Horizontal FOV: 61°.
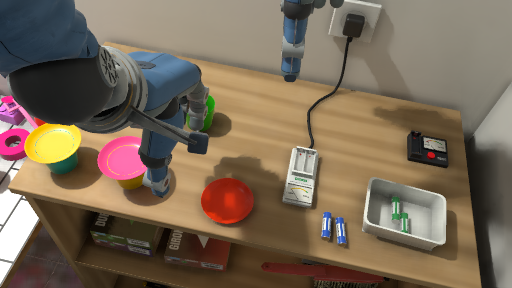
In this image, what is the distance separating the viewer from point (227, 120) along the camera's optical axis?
34.90 inches

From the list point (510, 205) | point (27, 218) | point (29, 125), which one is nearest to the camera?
point (510, 205)

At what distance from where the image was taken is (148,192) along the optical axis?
30.31 inches

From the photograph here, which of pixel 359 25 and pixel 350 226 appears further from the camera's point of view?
pixel 359 25

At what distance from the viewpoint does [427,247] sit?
2.397 ft

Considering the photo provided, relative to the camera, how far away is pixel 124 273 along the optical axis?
1026 millimetres

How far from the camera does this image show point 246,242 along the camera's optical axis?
2.396ft

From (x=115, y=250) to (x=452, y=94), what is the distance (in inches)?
33.56

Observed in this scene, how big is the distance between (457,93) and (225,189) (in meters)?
0.54

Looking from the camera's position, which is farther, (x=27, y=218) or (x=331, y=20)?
(x=27, y=218)

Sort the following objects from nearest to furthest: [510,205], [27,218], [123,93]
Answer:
1. [123,93]
2. [510,205]
3. [27,218]

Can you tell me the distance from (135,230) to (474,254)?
70.0cm

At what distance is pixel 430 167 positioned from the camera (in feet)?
2.79

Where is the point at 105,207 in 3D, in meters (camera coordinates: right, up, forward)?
(-0.257, -0.109, 0.746)

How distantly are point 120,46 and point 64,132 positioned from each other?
30.9 cm

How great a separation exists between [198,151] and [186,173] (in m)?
0.42

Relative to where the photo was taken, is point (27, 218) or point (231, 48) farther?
point (27, 218)

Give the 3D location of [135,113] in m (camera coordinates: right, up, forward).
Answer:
(-0.120, 0.030, 0.434)

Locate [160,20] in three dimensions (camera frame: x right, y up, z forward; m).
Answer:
(-0.207, 0.267, 0.944)

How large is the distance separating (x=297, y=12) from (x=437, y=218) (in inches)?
17.57

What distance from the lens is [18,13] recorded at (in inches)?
11.21

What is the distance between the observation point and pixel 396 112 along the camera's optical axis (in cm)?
93.5

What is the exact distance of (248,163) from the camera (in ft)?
2.70
